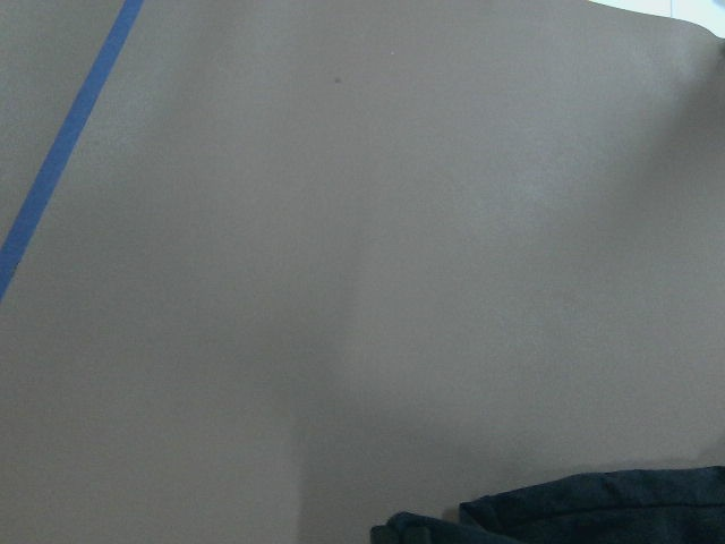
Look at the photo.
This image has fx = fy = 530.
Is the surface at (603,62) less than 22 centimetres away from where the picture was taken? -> No
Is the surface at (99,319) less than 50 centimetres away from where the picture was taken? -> Yes
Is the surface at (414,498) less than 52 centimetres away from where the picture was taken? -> Yes
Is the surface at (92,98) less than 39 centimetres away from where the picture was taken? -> Yes
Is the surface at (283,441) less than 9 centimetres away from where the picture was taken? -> No
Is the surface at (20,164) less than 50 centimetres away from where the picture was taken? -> Yes
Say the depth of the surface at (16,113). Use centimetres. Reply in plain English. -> The surface at (16,113) is at a depth of 26.1 centimetres.
